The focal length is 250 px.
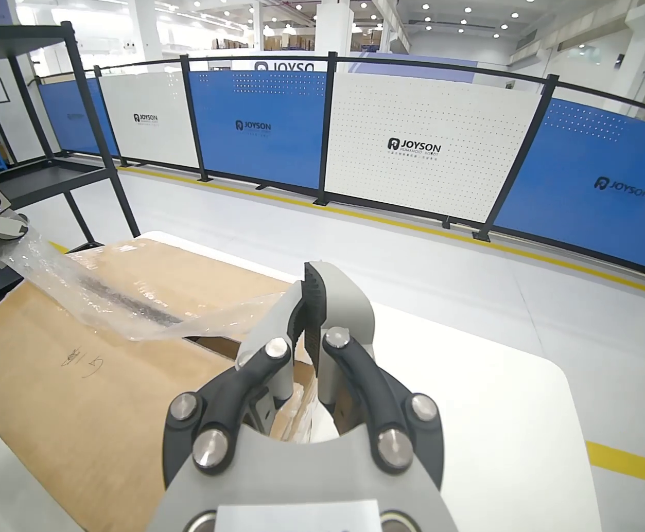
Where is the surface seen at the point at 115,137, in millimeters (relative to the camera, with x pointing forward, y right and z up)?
(2971, -2606, 1594)

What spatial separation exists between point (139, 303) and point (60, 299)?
0.079 m

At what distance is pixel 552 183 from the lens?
179.3cm

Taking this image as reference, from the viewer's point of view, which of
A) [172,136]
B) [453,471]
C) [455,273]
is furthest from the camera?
[172,136]

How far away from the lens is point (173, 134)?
270.2cm

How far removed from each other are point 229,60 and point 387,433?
289.1cm

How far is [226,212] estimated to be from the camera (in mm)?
2157

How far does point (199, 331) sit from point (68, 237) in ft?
7.173

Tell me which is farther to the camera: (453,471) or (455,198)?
(455,198)

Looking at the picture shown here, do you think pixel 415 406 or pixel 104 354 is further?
pixel 104 354

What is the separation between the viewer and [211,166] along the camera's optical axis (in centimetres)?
276.0

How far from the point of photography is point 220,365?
184 millimetres

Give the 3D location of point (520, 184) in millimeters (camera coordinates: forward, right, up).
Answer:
(1881, 1492, 597)

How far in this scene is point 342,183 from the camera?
237.6cm

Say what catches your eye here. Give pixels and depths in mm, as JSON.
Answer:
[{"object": "peeled tape", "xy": [122, 305], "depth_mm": 232}]

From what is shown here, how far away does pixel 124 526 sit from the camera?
0.121 metres

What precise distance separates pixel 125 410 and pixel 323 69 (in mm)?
2409

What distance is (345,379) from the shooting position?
0.264 feet
